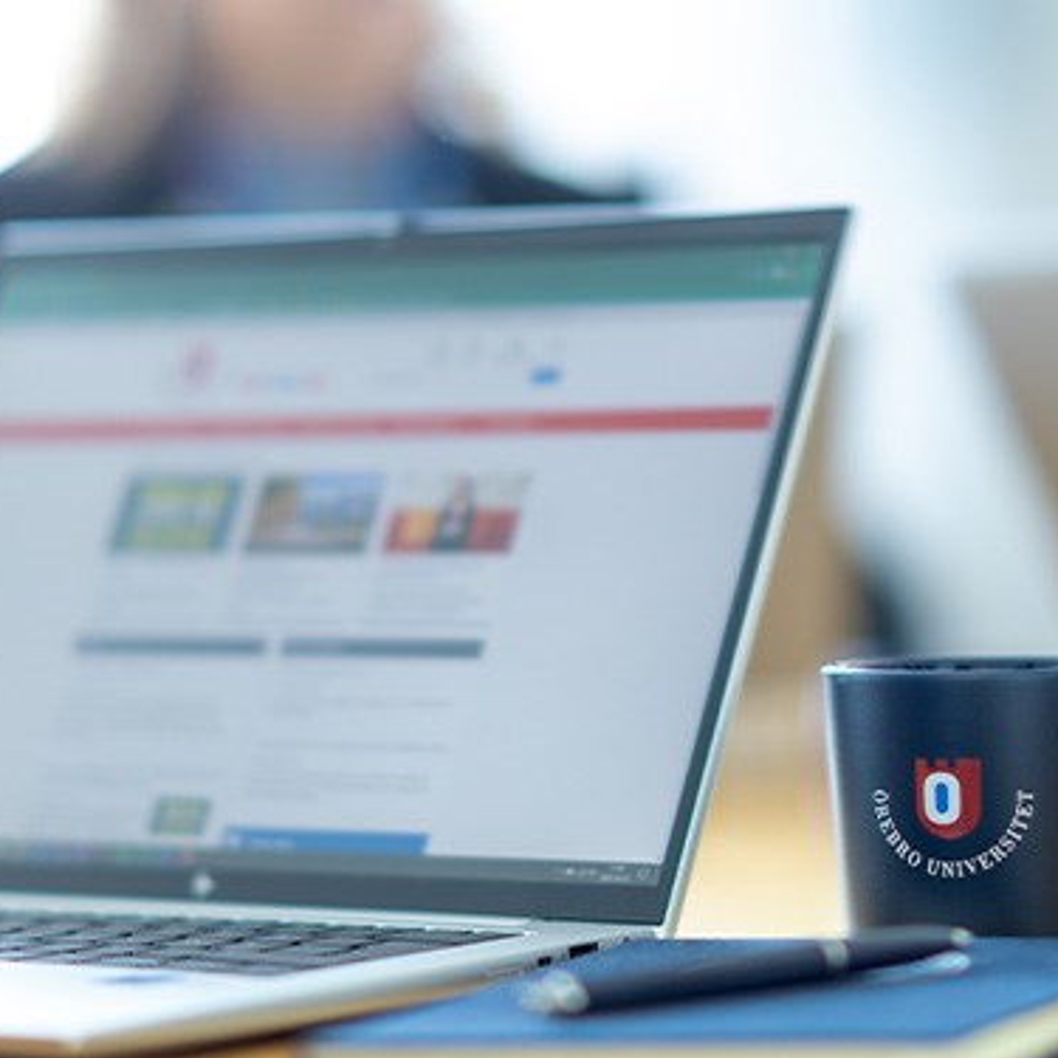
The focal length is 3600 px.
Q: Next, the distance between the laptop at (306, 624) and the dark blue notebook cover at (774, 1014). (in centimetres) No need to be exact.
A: around 35 centimetres
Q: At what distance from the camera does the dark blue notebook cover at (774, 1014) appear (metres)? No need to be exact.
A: around 0.84 metres
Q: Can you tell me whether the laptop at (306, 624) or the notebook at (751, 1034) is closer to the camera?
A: the notebook
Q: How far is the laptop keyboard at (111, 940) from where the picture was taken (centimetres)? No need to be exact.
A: around 103 centimetres
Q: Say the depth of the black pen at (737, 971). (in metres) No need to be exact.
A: around 0.87 metres
